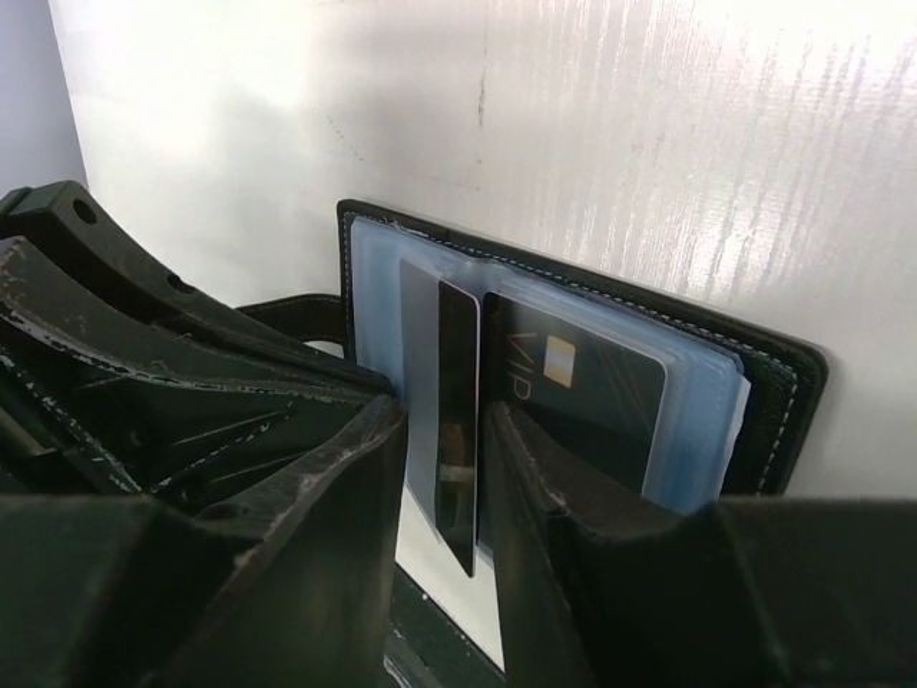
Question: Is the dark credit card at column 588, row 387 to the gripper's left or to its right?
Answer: right

